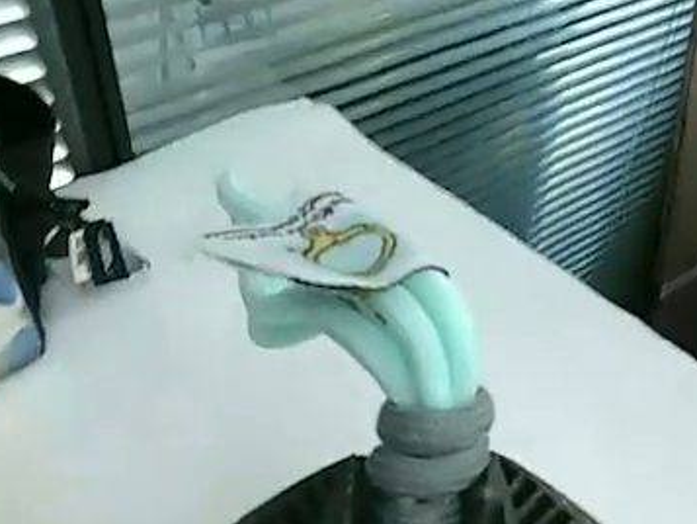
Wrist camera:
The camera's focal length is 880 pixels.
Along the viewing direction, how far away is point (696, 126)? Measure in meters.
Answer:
Roughly 1.112 m from the viewpoint.
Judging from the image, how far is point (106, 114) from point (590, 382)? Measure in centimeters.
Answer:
Around 41.3 cm, point to point.
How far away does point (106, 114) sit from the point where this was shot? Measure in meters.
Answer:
About 0.701 m.
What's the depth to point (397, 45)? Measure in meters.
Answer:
The camera is 0.869 m from point (397, 45).
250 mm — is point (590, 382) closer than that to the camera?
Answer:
no
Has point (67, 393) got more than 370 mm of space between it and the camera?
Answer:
yes
